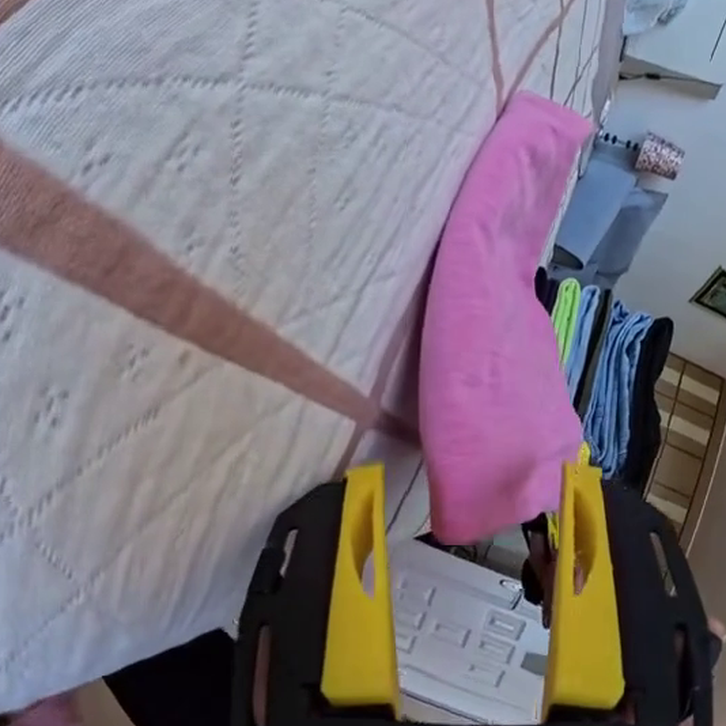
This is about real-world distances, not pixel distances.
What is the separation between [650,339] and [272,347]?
0.78m

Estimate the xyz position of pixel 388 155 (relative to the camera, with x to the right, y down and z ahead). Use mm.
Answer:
(5, -66, 116)

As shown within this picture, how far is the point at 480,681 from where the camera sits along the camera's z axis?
5.862ft

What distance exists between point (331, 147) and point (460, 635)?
263.5 cm

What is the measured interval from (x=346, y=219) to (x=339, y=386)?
6.0cm

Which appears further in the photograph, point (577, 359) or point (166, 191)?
point (577, 359)

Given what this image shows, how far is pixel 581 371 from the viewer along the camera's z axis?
640 mm

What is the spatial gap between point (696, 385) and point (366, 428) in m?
4.45

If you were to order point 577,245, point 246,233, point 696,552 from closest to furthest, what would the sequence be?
point 246,233
point 577,245
point 696,552

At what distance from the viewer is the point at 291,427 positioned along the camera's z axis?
0.12 meters

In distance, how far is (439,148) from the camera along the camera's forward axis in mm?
143

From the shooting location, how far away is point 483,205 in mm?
172

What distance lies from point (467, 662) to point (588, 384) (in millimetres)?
2269

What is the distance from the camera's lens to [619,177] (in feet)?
5.75

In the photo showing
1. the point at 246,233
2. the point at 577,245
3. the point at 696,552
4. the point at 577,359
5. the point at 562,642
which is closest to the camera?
the point at 562,642

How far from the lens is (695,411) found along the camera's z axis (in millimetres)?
2942

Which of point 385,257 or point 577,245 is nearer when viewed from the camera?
point 385,257

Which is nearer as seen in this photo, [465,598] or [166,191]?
[166,191]

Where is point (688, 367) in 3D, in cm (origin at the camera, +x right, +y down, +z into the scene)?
(336.5, -17.2, 310.4)

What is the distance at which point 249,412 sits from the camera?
0.11 m

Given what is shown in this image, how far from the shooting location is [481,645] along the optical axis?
1.88m

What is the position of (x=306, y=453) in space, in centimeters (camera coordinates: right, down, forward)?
(-2.1, 3.1, 13.6)

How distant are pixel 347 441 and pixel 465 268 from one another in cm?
9.1
